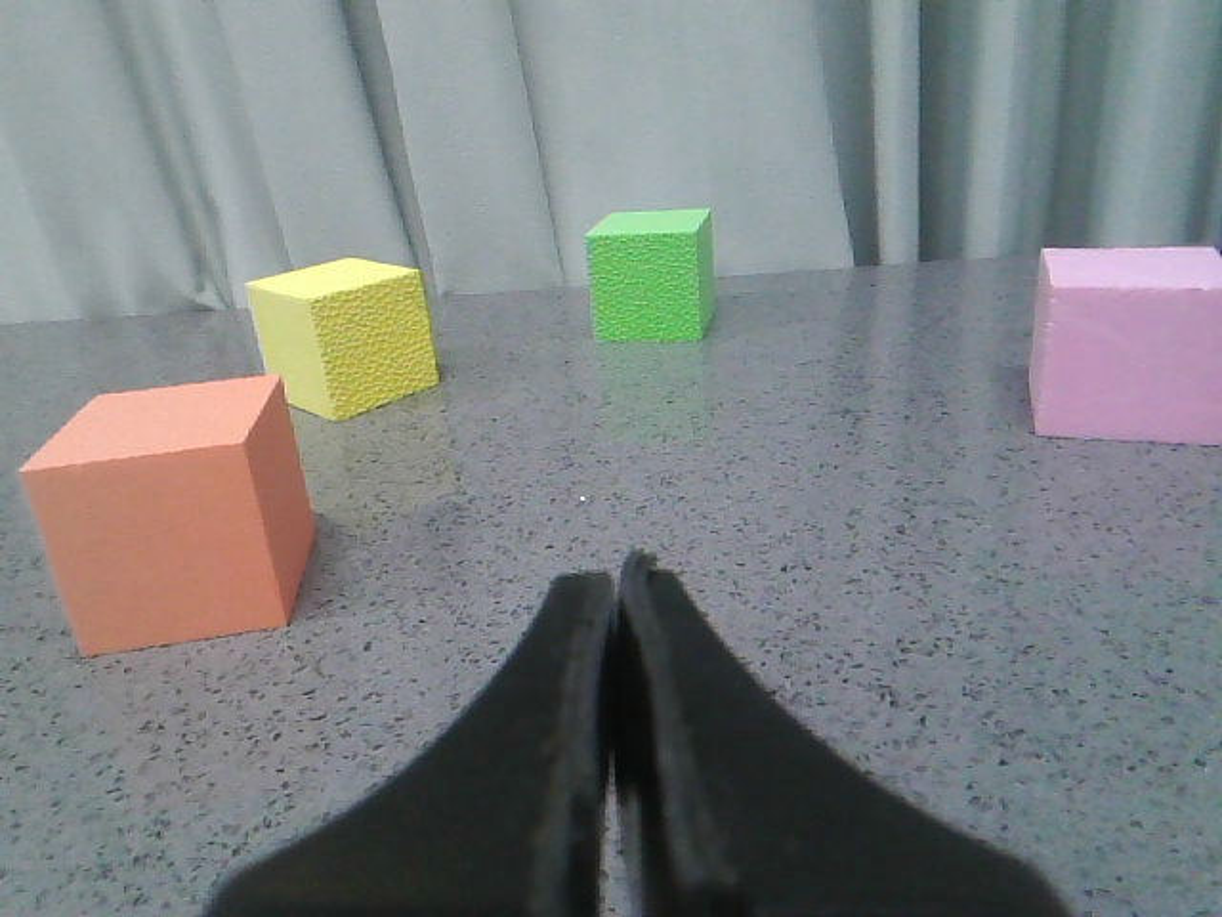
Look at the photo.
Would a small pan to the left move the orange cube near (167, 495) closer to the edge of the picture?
no
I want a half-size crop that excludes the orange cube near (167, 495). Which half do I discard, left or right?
left
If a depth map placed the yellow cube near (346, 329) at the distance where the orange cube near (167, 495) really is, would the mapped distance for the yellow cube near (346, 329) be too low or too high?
too low
